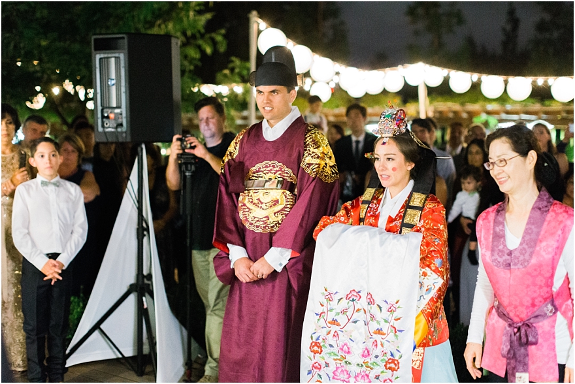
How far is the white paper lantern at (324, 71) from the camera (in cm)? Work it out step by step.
Edges: (322, 56), (322, 82)
True span ≈ 26.1 cm
Span in the image = 82 - 56 = 26 px
Focal length ≈ 610 px
Distance from the camera = focal length · true span / span in the image = 610 · 26.1 / 26 = 612.3 cm
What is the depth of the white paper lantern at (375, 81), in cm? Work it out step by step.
Edges: (374, 70), (374, 94)
True span ≈ 25.8 cm
Span in the image = 94 - 70 = 24 px
Distance from the camera = focal length · true span / span in the image = 610 · 25.8 / 24 = 655.8 cm
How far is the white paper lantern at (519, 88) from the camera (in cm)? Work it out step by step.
Edges: (506, 88), (532, 88)
True span ≈ 25.4 cm
Span in the image = 532 - 506 = 26 px
Distance from the camera = focal length · true span / span in the image = 610 · 25.4 / 26 = 595.9 cm
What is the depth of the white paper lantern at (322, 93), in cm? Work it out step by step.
Edges: (311, 85), (331, 96)
True span ≈ 25.8 cm
Span in the image = √((331 - 311)² + (96 - 85)²) = 23 px
Distance from the camera = focal length · true span / span in the image = 610 · 25.8 / 23 = 684.3 cm
